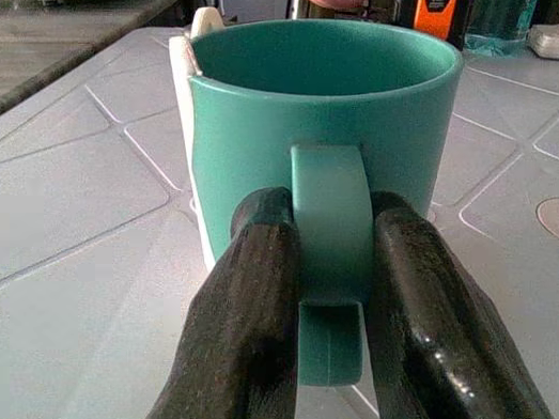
Work out how far the spot at 137,250 is from the camera's viewpoint. Reply in plain English.
From the lens, the spot at 137,250 is about 18.7 centimeters away.
Does the spot at 58,182 lie farther from the camera than the spot at 39,375?
Yes.
How far is the spot at 192,239 from where the picture was taken? Reply in plain English.
The distance from the camera to the spot at 192,239 comes out to 19.3 centimeters.
Which of these is closer to the viewer: the spot at 509,293 or the spot at 470,26? Reply in plain English.
Checking the spot at 509,293 against the spot at 470,26, the one with less depth is the spot at 509,293.
I'd like the distance from the camera to the spot at 549,43. Reply in plain English.
The depth of the spot at 549,43 is 43.3 centimeters.
How far does the spot at 192,239 sit from the spot at 470,26? Reply in plain English.
The distance from the spot at 470,26 to the spot at 192,239 is 39.8 centimeters.
